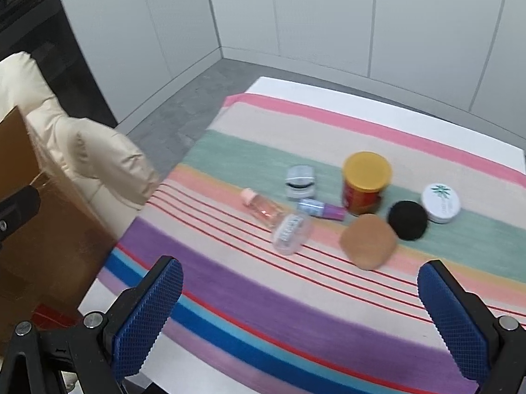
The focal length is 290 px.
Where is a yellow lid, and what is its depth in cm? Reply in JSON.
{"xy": [368, 172], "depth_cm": 32.2}
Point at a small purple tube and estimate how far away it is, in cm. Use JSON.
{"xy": [314, 207], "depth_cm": 34.9}
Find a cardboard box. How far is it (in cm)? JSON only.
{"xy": [65, 272], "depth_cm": 27.0}
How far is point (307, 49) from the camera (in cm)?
125.4
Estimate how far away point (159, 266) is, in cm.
9.3
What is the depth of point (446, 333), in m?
0.08
